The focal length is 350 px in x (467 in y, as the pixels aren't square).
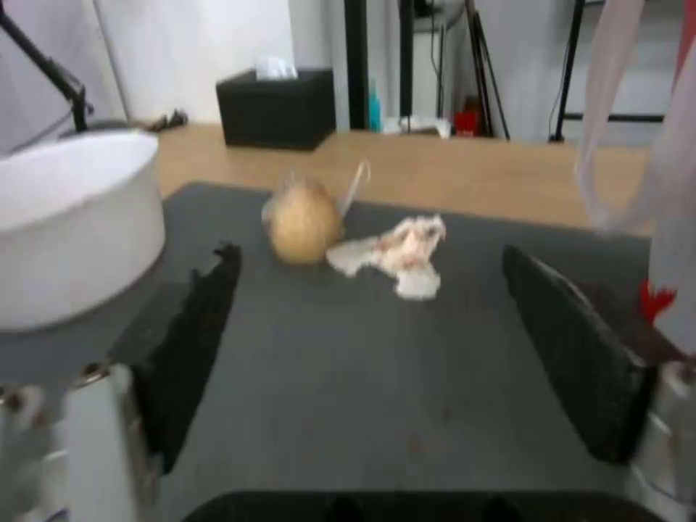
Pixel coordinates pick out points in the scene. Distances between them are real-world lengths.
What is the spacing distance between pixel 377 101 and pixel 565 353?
38.31 inches

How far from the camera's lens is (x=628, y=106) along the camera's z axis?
2381 mm

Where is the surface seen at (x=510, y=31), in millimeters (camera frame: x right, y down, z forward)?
(1142, -1191, 2471)

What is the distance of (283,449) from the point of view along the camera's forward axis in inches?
9.74

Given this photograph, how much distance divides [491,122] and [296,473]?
2893 millimetres

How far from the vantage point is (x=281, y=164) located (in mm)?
640

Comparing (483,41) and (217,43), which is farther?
(483,41)

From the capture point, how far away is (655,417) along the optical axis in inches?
2.78

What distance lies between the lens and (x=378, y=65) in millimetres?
1253

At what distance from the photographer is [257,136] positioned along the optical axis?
0.698 m

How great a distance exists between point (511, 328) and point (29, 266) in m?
0.433

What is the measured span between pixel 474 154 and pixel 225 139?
519 millimetres

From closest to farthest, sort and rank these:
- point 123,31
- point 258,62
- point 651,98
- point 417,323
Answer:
point 417,323
point 258,62
point 123,31
point 651,98

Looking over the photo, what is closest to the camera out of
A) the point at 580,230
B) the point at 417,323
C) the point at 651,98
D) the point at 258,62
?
the point at 417,323

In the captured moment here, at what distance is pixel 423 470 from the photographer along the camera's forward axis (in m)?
0.230

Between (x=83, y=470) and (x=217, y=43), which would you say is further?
(x=217, y=43)

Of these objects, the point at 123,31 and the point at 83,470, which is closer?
the point at 83,470

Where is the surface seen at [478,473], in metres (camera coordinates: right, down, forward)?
(0.084, 0.106, 0.226)

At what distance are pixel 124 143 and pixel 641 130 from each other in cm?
301.6

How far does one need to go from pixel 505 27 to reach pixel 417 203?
98.93 inches

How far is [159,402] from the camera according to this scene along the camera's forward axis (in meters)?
0.079

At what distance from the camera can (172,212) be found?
0.529m

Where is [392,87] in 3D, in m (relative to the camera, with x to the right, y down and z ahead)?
(0.174, -0.509, 1.410)
